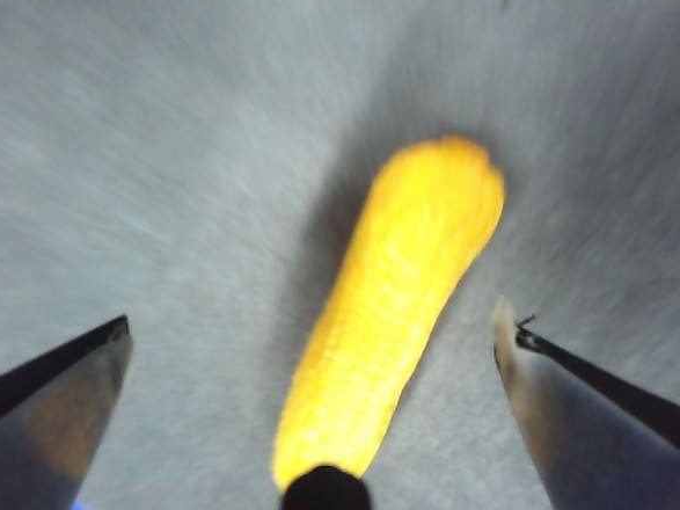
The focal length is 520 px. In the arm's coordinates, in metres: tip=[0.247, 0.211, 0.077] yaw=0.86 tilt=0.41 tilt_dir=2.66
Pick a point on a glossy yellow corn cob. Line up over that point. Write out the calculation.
Glossy yellow corn cob: at (396, 314)
Going straight down, the gripper lands at: (325, 317)
Offset right in the picture ~ 0.021 m
Offset up in the picture ~ 0.002 m
Picture right, in the arm's axes = (cos(yaw), sin(yaw)) = (cos(0.86), sin(0.86)) = (0.652, 0.758)
Picture up, in the arm's axes = (-sin(yaw), cos(yaw)) = (-0.758, 0.652)
Move = offset right * picture right + offset up * picture up = 0.021 * (0.652, 0.758) + 0.002 * (-0.758, 0.652) = (0.012, 0.017) m
Target = tip + move = (0.247, 0.211) + (0.012, 0.017) = (0.259, 0.228) m
Length of the move = sqrt(0.012**2 + 0.017**2) = 0.021 m
Already lined up (within 0.02 m)? 0.021 >= 0.02, so no
